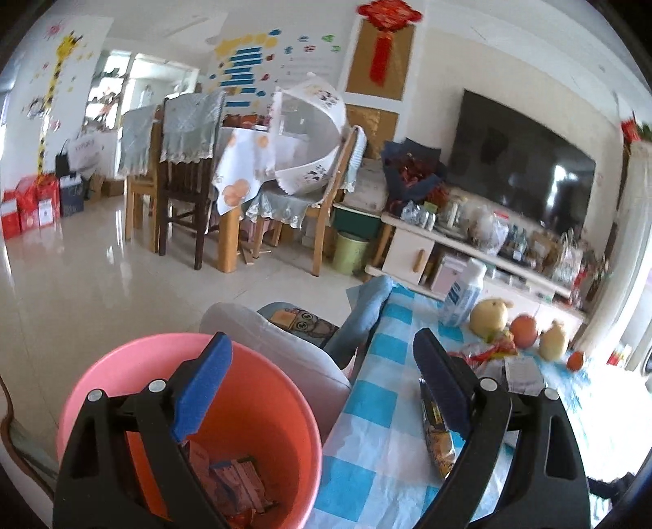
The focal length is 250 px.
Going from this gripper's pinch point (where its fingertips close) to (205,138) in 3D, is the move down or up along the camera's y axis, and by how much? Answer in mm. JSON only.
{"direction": "up", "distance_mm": 592}

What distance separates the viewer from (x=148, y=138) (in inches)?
38.81

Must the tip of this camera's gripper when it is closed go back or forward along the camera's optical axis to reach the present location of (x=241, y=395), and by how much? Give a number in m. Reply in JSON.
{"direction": "forward", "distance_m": 0.094}

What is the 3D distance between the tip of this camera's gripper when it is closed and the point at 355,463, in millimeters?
155

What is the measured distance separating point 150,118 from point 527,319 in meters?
1.743

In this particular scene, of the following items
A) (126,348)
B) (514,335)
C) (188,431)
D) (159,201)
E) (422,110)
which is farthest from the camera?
(422,110)

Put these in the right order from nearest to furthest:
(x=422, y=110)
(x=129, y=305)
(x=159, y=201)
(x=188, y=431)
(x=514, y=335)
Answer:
1. (x=188, y=431)
2. (x=514, y=335)
3. (x=129, y=305)
4. (x=159, y=201)
5. (x=422, y=110)

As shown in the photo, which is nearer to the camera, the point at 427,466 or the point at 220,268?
the point at 427,466

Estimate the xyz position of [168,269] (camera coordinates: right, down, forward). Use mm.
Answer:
(-862, 19, 1216)

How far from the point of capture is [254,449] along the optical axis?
23.5 centimetres

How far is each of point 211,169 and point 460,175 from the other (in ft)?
4.784

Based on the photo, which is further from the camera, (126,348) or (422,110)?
(422,110)

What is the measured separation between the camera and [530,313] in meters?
1.182

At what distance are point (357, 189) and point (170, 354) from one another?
58.83 inches

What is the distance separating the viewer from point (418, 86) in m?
1.288

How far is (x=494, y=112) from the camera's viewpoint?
111.3 cm

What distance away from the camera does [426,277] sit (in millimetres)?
1435

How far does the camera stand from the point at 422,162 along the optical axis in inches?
53.61

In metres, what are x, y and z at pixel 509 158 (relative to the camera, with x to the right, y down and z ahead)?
(1.226, -0.704, 1.184)

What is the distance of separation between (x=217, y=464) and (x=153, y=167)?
55.71 inches

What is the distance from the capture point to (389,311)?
1.454 feet

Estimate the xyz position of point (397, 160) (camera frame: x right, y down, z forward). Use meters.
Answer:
(0.450, -0.635, 1.358)

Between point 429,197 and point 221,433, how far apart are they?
1.587m

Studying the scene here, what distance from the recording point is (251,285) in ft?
4.190

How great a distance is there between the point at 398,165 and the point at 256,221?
918 millimetres

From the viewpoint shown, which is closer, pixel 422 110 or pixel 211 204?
pixel 211 204

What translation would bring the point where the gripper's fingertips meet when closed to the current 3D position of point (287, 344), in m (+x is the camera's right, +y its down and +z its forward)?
(-0.042, 0.062, 0.164)
